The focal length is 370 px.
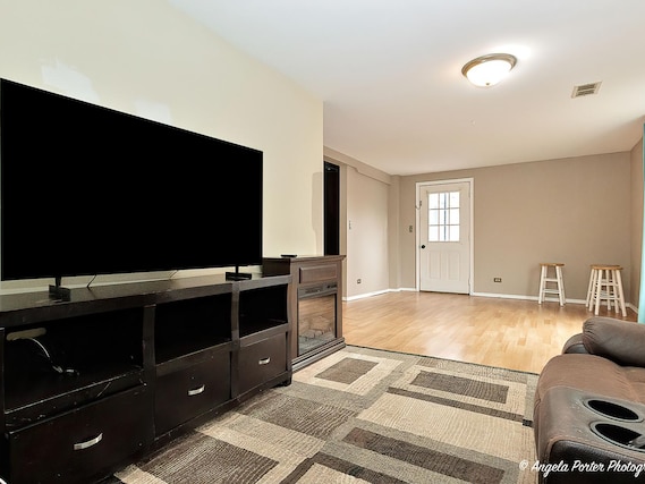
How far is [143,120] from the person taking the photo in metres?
1.75

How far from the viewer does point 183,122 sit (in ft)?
7.46

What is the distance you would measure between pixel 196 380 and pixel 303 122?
2387 mm

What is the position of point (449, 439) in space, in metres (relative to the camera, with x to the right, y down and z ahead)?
(0.60, 0.93, 1.76)

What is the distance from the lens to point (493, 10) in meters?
2.26

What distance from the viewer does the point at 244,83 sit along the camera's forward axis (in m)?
2.74

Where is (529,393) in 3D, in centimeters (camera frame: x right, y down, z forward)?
(127, 93, 229)

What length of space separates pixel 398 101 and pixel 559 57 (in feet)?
4.44

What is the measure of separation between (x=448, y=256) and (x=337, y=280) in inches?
177

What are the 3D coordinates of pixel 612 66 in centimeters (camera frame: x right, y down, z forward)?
(230, -139, 296)

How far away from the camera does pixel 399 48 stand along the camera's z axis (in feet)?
8.85

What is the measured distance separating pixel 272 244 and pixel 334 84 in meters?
1.52

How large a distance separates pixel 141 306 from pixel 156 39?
1.56m

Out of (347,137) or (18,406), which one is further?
(347,137)

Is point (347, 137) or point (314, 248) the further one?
point (347, 137)

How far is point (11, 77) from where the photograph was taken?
1546 mm

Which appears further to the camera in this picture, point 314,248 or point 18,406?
point 314,248

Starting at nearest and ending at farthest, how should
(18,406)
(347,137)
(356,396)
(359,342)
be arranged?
(18,406), (356,396), (359,342), (347,137)

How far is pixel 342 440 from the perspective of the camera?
175 cm

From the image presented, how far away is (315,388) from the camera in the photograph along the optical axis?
238cm

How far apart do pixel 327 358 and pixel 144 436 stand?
166 cm

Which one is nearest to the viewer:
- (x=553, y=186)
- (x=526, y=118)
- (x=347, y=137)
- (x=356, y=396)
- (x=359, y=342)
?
(x=356, y=396)

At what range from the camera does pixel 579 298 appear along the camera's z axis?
234 inches
